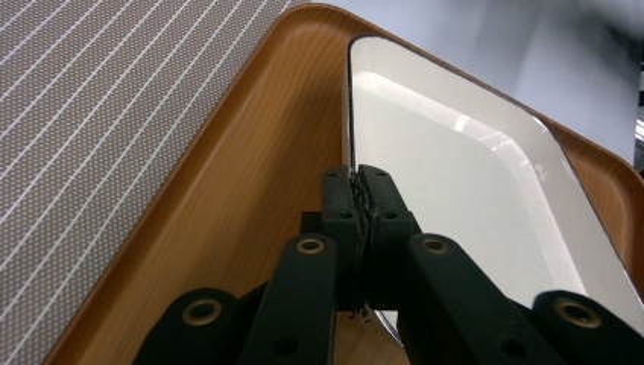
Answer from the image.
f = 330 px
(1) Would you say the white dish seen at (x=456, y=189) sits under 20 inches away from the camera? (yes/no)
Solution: yes
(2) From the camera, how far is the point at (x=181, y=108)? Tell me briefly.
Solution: The point at (x=181, y=108) is at a depth of 7.0 inches.
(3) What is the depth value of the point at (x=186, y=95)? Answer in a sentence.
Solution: The distance from the camera to the point at (x=186, y=95) comes out to 7.1 inches.
